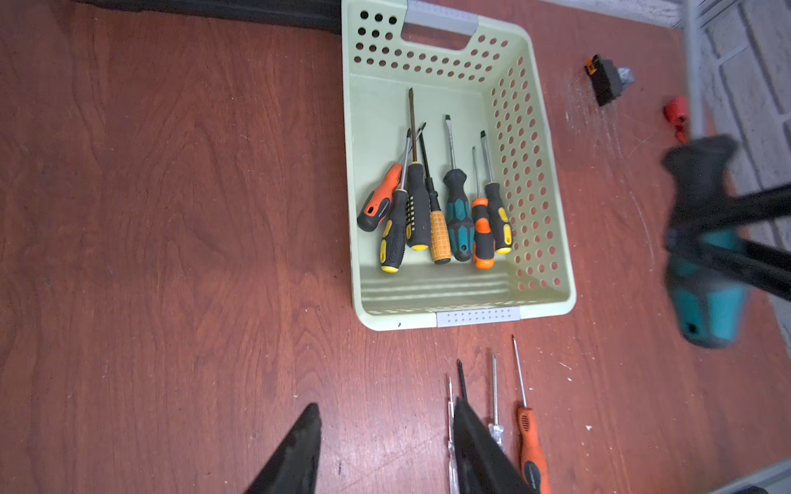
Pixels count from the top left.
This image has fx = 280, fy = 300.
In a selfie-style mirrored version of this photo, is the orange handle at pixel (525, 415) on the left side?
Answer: yes
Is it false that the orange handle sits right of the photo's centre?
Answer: no
